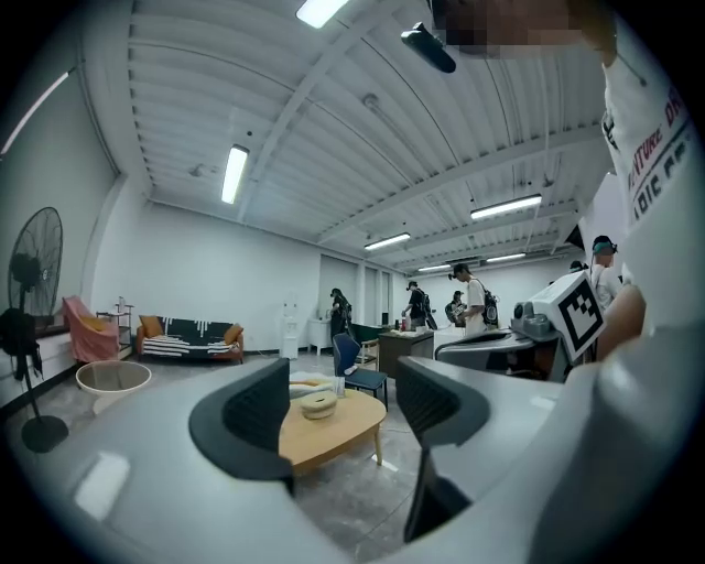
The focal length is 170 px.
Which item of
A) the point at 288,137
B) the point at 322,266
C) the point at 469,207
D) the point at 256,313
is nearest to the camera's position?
the point at 288,137

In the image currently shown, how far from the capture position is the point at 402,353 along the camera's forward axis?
1974 millimetres

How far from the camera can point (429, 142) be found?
4.975ft

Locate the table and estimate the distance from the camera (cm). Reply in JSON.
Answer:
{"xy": [342, 431], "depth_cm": 69.0}

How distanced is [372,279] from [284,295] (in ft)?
10.84

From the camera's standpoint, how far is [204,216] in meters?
2.62

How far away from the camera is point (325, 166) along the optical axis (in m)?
2.02

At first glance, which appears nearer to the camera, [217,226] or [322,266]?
[217,226]

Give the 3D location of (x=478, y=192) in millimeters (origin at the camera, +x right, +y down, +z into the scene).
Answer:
(2150, -1482, 2199)

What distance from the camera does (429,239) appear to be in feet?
13.40

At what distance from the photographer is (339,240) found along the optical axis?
4.60m

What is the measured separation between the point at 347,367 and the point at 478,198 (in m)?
3.39

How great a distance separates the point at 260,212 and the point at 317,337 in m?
3.08

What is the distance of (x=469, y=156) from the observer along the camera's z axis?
62.11 inches

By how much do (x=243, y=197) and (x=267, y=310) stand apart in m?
2.31

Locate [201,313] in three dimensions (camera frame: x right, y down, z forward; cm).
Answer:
(-281.5, 62.8, 247.7)

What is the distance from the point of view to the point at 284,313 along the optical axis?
3.28 m

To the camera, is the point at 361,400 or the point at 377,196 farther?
the point at 377,196
